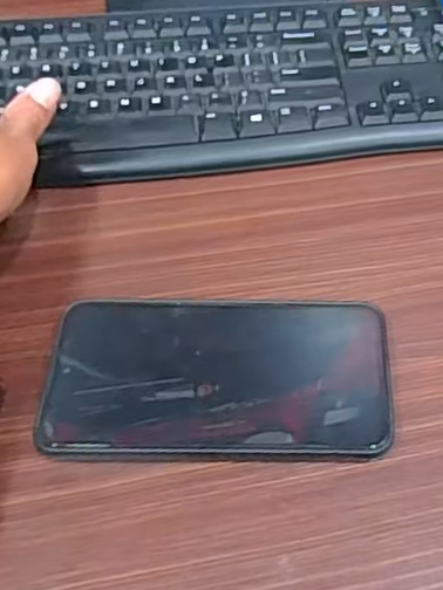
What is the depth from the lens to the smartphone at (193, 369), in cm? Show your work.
Opposite edges: (45, 381), (390, 378)
Real size across the view: about 16.8 cm
Size in the image = sqrt((390 - 45)^2 + (381 - 378)^2) = 345 px
Focal length: about 680 px
Depth = focal length * real size / size in the image = 680 * 16.8 / 345 = 33.1 cm
